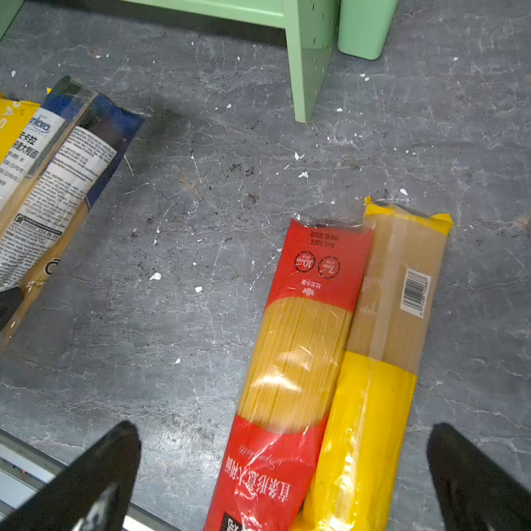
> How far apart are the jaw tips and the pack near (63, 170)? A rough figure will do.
Close to 28 centimeters.
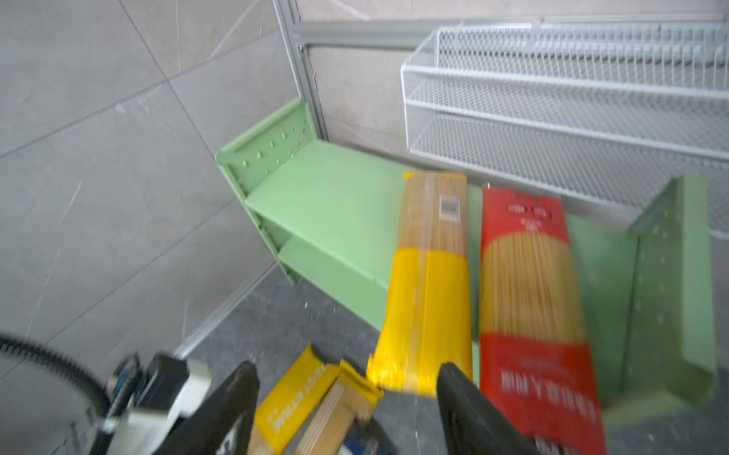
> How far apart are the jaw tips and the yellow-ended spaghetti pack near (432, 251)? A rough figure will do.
Close to 20 centimeters.
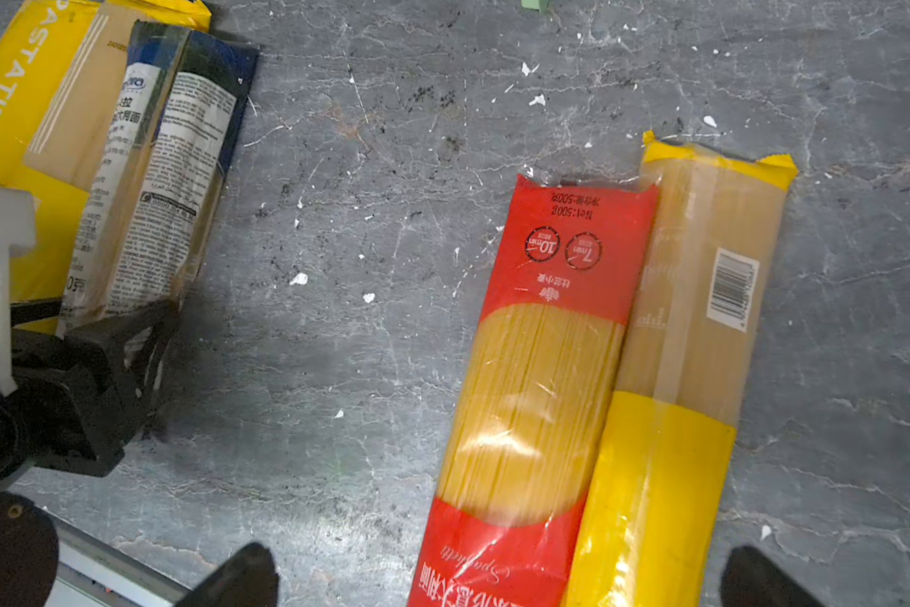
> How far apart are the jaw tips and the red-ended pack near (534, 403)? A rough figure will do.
Close to 15 centimeters.
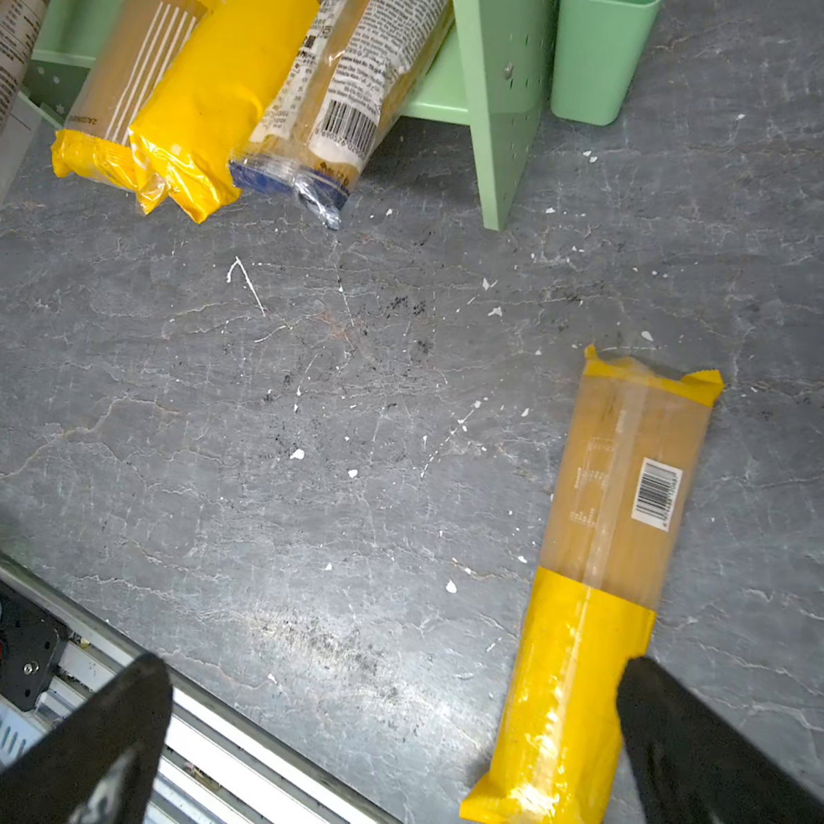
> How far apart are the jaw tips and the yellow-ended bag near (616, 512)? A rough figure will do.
Close to 24 centimeters.
